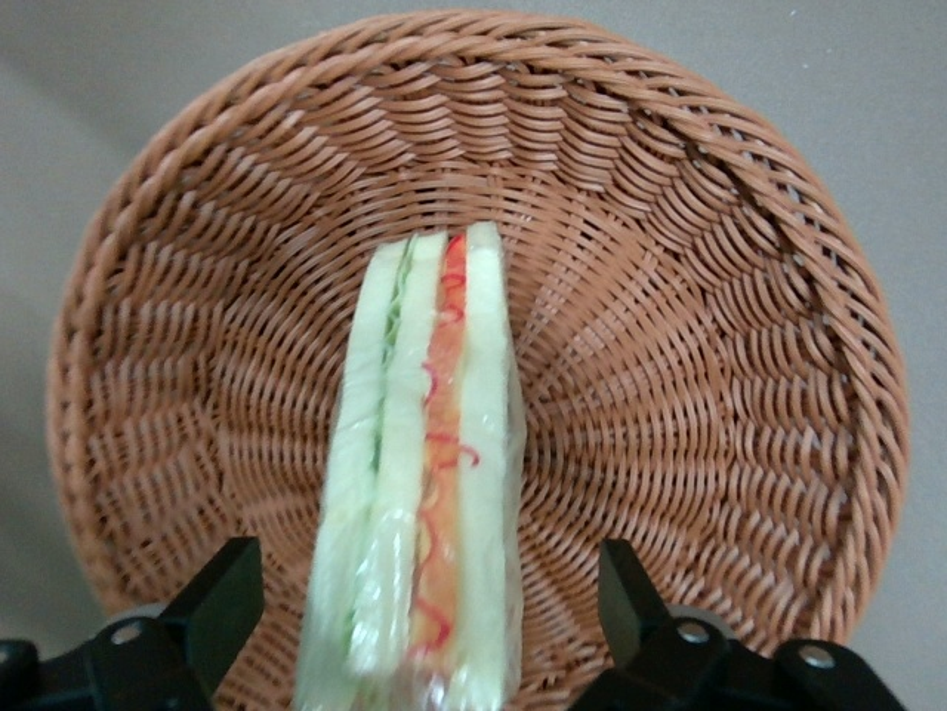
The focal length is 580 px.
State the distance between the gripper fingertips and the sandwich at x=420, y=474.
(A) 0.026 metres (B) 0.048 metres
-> A
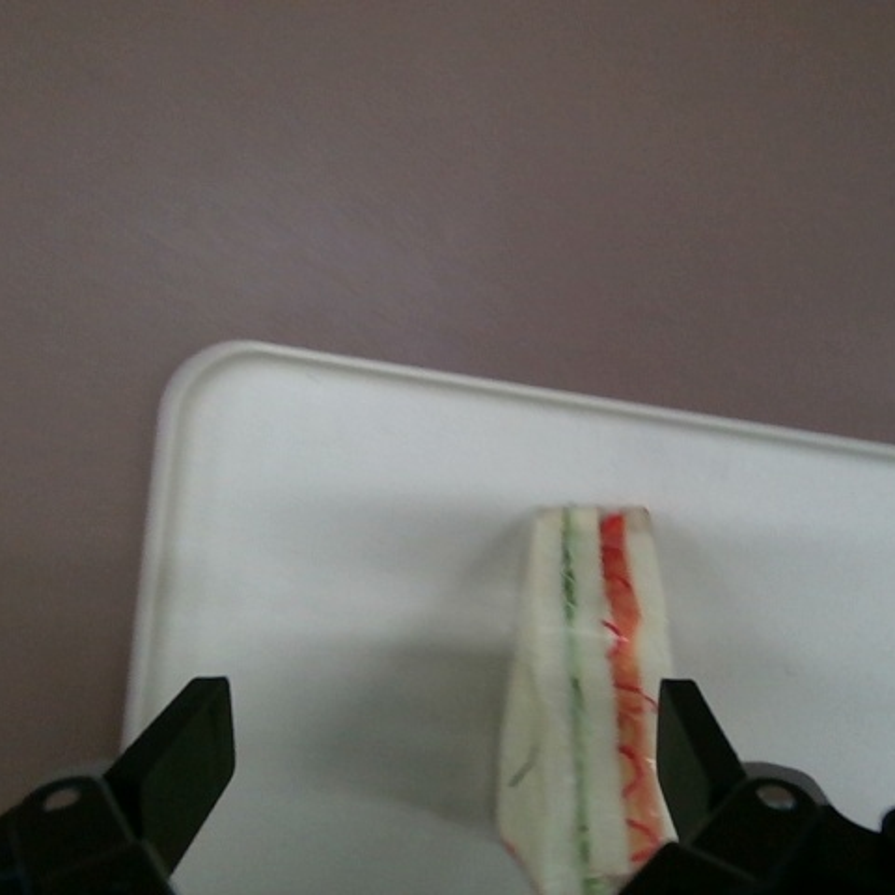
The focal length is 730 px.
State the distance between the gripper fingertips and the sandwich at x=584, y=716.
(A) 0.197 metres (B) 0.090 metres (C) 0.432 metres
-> B
